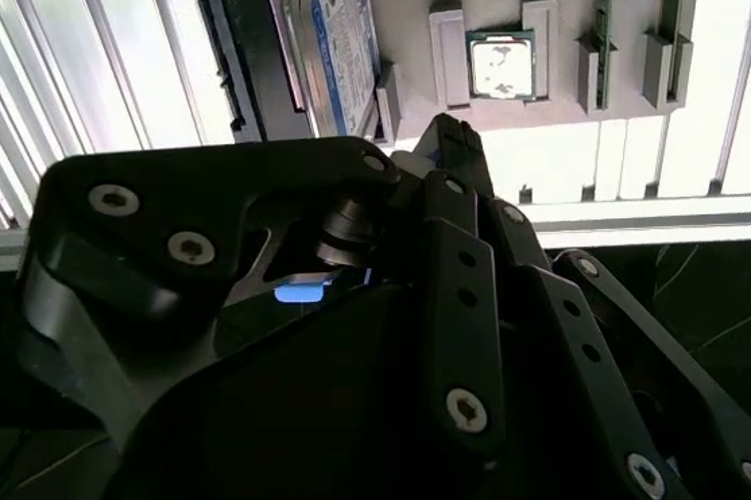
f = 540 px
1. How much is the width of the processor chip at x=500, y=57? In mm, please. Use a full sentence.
The width of the processor chip at x=500, y=57 is 32 millimeters.
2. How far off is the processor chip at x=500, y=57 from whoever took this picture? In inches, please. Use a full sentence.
The processor chip at x=500, y=57 lies at roughly 11.2 inches from the camera.
